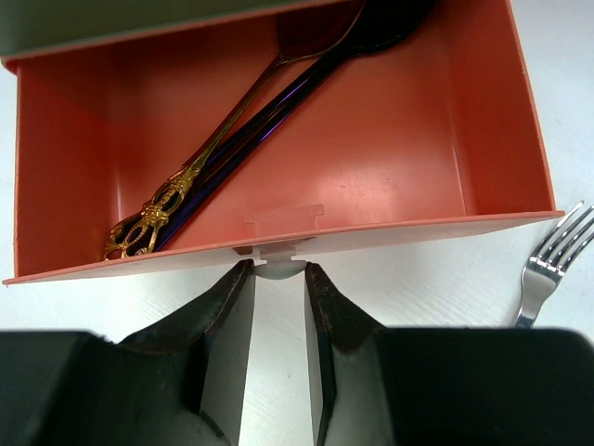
Give the depth of the purple spoon at pixel (x=281, y=97) relative to the camera. (Unit: inches) A rough figure will do.
Answer: 8
So how far is pixel (x=185, y=199) from the purple spoon at pixel (x=281, y=97) (inches)? A rough figure will do.
Answer: 3
Distance of the gold spoon at pixel (x=186, y=181) from the lens (inches)? A rough figure will do.
Answer: 7
Distance between pixel (x=144, y=87) and pixel (x=439, y=272) please
(Unit: inches) A rough figure will do.
Answer: 9
Pixel (x=287, y=141) is less than 4.6 inches from camera, true? Write 1 for yes and 0 for no.
Answer: 0
Relative to the camera, is pixel (x=570, y=93) nearer than pixel (x=144, y=87)? Write 1 for yes and 0 for no.
Answer: 0
Please determine whether pixel (x=151, y=68) is closer to the camera than pixel (x=439, y=272). Write 1 for yes and 0 for no.
Answer: 1
i need the depth for pixel (x=185, y=199)
(Unit: inches) A rough figure will do.
Answer: 7
